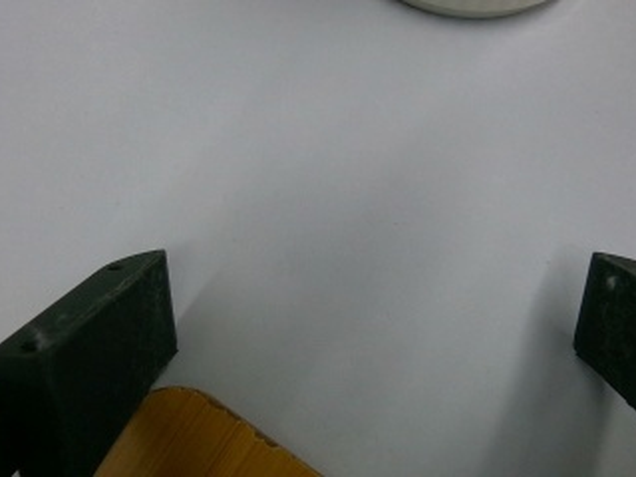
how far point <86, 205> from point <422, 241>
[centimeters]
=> I get 8.6 centimeters.
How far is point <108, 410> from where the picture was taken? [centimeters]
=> That's 6.5 centimeters.
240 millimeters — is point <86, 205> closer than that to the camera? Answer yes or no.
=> yes
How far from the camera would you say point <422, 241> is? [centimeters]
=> Roughly 10.6 centimeters.
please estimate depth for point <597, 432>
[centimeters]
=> About 8.7 centimeters.
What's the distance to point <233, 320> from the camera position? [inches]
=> It's about 3.9 inches away.
